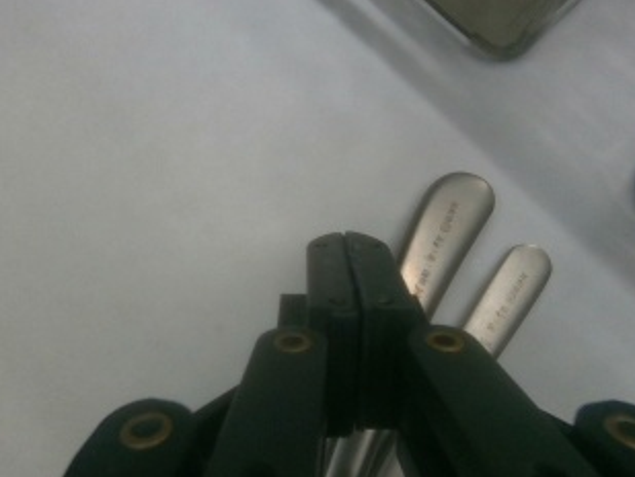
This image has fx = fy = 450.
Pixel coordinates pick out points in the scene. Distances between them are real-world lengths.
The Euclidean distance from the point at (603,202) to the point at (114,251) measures 0.140 metres.
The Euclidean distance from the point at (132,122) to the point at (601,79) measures 0.141 metres.
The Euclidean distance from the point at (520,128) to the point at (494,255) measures 0.039 metres.
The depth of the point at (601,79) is 0.137 metres.
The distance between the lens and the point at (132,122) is 0.132 metres.
